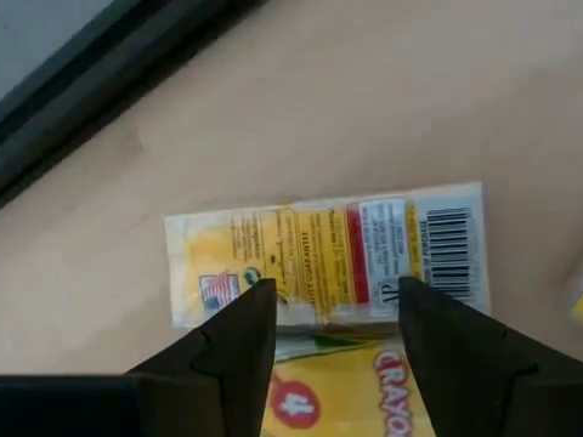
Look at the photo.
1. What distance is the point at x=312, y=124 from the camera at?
110 mm
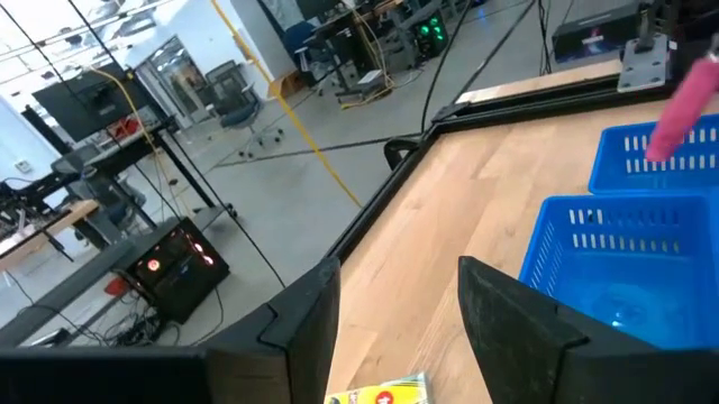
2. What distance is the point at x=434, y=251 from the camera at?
424 mm
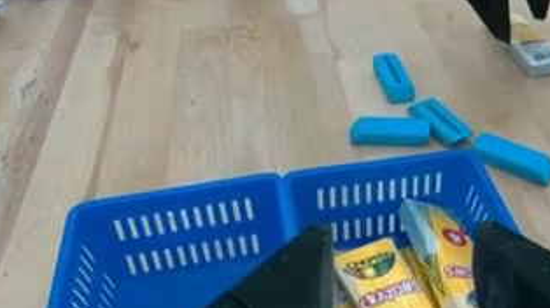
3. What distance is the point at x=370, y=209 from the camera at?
333 mm
